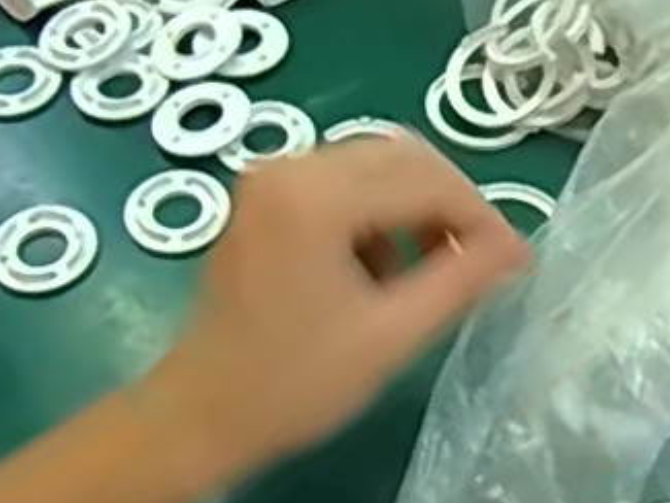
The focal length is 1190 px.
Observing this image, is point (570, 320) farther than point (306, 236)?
Yes

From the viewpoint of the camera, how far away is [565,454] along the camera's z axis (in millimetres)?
431

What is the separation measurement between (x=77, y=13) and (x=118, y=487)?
308mm

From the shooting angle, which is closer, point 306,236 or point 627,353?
point 306,236

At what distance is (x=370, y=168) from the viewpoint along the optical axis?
1.165 feet

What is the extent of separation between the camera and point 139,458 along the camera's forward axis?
1.155 feet

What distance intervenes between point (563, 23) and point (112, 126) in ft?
0.691

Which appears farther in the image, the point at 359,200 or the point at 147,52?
the point at 147,52

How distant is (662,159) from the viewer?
0.423m

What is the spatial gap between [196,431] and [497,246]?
10.8 centimetres

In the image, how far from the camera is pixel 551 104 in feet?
1.740

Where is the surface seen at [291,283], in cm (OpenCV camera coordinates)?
(-1.2, 0.9, 34.3)

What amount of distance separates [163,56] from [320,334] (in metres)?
0.267

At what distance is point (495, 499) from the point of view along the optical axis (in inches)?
15.98

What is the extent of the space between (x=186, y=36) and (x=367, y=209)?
26.2cm

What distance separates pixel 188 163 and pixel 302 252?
204 millimetres

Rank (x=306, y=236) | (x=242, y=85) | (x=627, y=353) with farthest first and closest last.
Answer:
(x=242, y=85)
(x=627, y=353)
(x=306, y=236)

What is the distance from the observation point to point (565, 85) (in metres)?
0.530

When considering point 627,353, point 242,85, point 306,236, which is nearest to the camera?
point 306,236

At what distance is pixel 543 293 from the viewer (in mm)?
419

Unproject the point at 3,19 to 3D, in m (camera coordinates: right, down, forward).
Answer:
(-0.167, -0.117, 0.605)

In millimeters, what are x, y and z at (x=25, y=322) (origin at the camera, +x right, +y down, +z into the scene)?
(-125, 29, 486)

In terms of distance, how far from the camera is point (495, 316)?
1.349 feet
